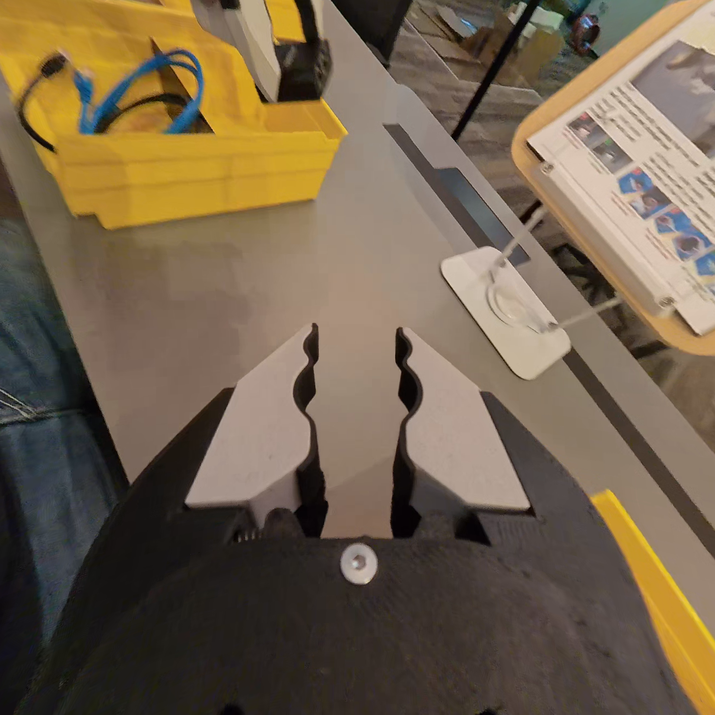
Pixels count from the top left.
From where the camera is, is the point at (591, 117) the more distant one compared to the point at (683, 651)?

yes

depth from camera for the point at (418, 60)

260.2 centimetres

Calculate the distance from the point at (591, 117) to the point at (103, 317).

56.4 centimetres

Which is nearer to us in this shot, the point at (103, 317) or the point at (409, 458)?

the point at (409, 458)

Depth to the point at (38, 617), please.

20.4 centimetres

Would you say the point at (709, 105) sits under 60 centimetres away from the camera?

yes

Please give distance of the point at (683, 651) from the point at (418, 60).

368.4 centimetres

